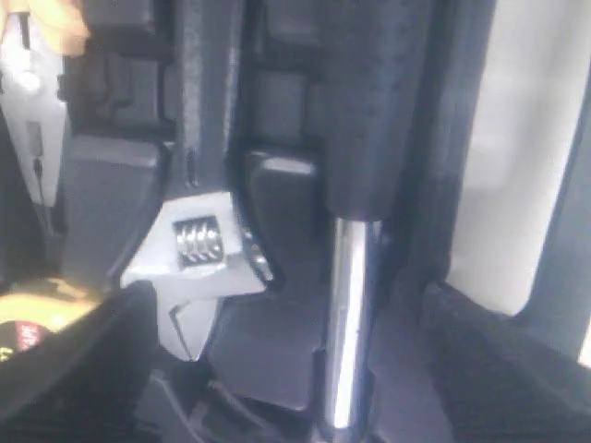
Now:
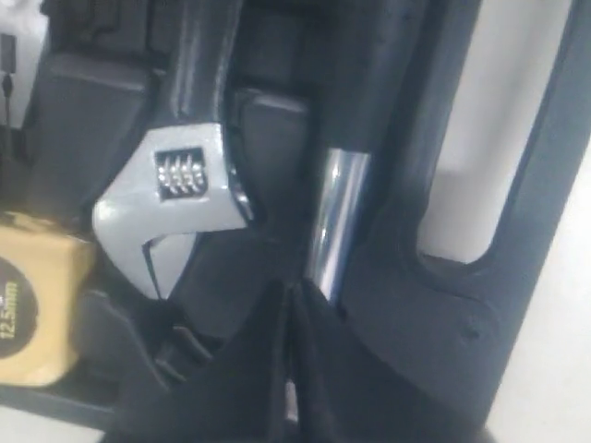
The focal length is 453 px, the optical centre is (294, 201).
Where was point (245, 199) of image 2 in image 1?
[262, 261]
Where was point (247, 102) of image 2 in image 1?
[255, 167]
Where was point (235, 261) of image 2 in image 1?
[259, 323]
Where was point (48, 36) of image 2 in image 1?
[68, 120]
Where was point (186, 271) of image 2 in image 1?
[212, 334]
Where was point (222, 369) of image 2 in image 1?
on the gripper
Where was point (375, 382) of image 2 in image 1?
on the gripper
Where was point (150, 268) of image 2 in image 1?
[179, 331]
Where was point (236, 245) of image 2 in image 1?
[258, 307]
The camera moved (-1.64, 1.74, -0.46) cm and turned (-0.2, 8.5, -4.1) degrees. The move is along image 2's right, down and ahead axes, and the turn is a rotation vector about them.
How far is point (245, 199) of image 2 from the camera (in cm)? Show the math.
Match in image 1: (262, 261)
Lens distortion: small
Without the rotation = (262, 261) rotated by (0.2, -8.5, 4.1) degrees = (189, 256)
Parallax in y = 256 - 199 = 57 px
Pixels from centre = 256 - 201 = 55 px
Depth = (focal length * move down - pixels from centre * move ahead) / parallax = (453 * 1.74 - 55 * (-0.46)) / 57 = (788.22 - (-25.3)) / 57 = 813.52 / 57 = 14.3 cm
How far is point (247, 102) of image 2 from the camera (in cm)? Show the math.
Match in image 1: (255, 167)
Lens distortion: small
Without the rotation = (255, 167) rotated by (0.2, -8.5, 4.1) degrees = (189, 159)
Parallax in x = 189 - 247 = -58 px
Pixels from centre = 189 - 294 = -105 px
Depth = (focal length * move right - pixels from centre * move ahead) / parallax = (453 * (-1.64) - (-105) * (-0.46)) / (-58) = (-742.92 - 48.3) / (-58) = -791.22 / (-58) = 13.6 cm
